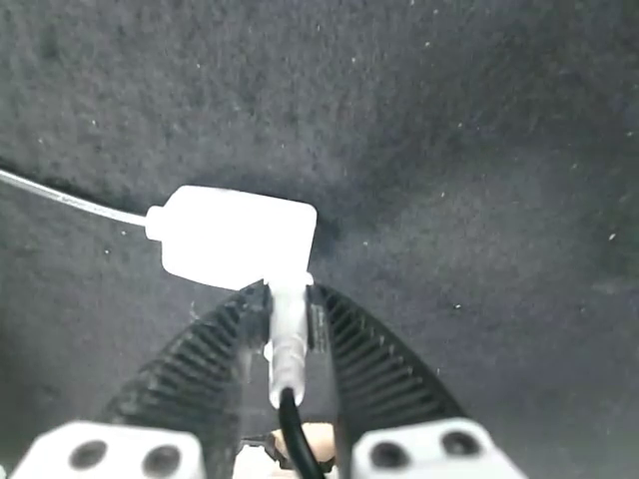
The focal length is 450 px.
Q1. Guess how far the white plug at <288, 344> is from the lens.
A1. It's about 11.9 cm away.

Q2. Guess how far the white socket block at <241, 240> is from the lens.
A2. It's about 14.3 cm away.

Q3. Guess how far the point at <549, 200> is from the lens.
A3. It's about 14.9 cm away.

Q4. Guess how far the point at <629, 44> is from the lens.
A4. It's about 12.4 cm away.

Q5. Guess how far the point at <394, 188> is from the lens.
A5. It's about 15.0 cm away.

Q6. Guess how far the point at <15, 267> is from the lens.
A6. It's about 17.8 cm away.

